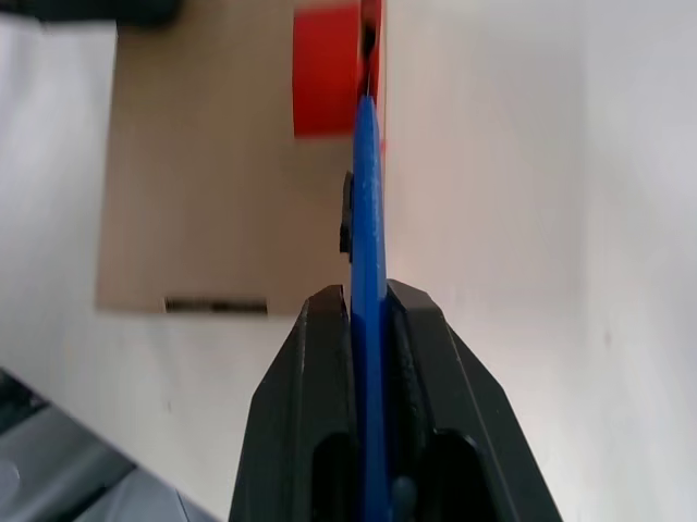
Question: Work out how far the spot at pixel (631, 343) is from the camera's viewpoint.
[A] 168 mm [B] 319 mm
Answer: A

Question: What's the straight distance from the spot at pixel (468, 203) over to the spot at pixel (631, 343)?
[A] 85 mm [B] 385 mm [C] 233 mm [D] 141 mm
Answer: A

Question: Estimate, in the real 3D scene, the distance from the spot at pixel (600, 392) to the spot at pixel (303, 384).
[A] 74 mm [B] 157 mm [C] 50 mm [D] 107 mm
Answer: B

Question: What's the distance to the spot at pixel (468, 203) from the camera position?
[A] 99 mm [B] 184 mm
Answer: B

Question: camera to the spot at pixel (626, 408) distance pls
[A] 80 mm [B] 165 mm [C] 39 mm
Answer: B

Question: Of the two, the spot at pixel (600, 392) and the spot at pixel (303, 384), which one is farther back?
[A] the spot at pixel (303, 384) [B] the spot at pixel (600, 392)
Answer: B

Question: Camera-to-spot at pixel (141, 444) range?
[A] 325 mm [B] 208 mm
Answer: B

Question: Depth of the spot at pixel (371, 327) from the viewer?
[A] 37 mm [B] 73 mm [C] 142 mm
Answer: B

